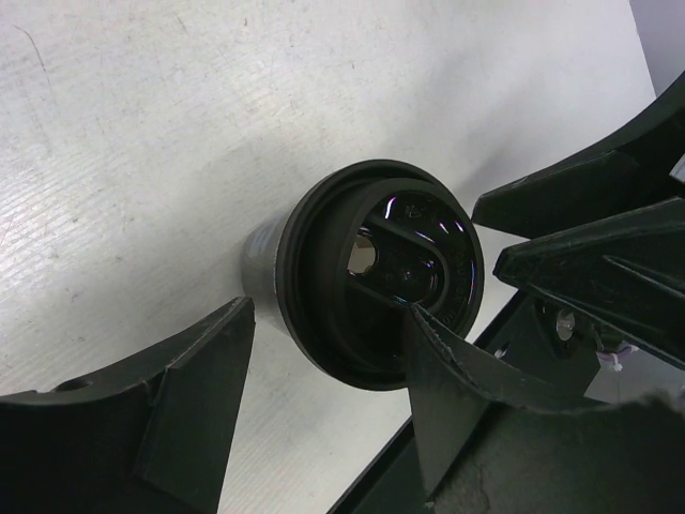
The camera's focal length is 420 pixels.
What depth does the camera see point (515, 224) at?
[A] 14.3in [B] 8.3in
B

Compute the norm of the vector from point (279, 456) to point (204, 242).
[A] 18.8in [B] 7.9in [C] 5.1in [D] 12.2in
C

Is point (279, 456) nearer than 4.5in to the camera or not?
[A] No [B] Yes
A

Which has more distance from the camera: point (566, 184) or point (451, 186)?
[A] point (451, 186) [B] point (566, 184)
A

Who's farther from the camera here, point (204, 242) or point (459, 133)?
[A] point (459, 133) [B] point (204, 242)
A

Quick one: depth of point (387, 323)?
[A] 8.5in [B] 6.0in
B

